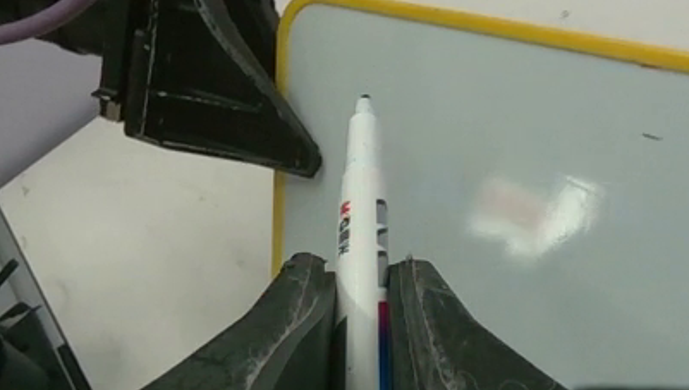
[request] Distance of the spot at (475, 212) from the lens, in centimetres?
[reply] About 26.4 centimeters
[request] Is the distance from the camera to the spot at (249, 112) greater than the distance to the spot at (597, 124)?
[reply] Yes
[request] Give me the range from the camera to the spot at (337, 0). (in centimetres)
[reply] About 30.2 centimeters
